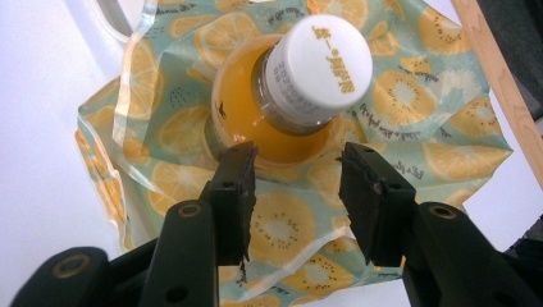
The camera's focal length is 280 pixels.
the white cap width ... 1.3 inches.
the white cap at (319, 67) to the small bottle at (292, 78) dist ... 0.3 inches.
